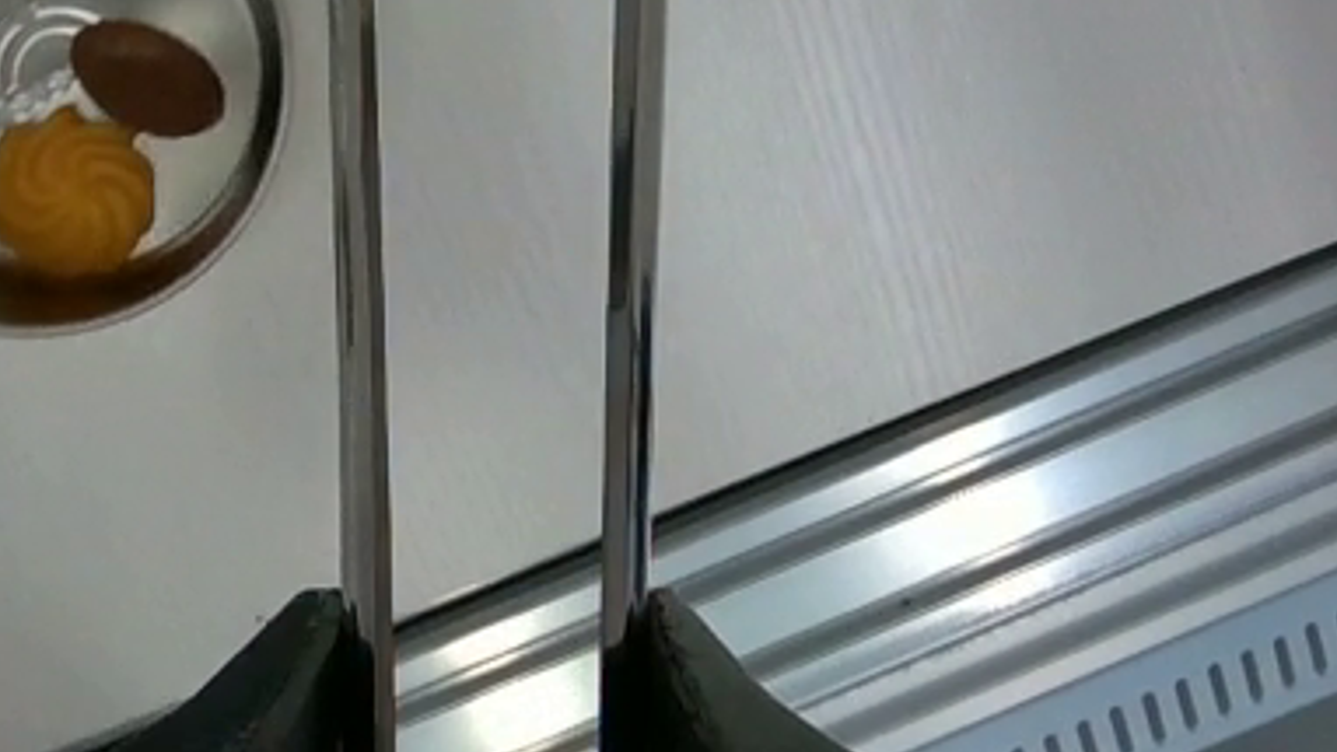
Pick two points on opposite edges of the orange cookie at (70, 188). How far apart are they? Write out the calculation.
Actual size: about 4.1 cm
Edges: (70, 110), (70, 278)
Apparent size = 278 - 110 = 168 px
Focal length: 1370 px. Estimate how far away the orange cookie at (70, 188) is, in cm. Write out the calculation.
Distance = focal length * actual size / apparent size = 1370 * 4.1 / 168 = 33.4 cm
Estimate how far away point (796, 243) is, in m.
0.377
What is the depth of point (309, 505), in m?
0.377
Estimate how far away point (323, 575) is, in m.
0.382
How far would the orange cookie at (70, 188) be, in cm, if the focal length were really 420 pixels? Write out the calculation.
Distance = focal length * actual size / apparent size = 420 * 4.1 / 168 = 10.2 cm
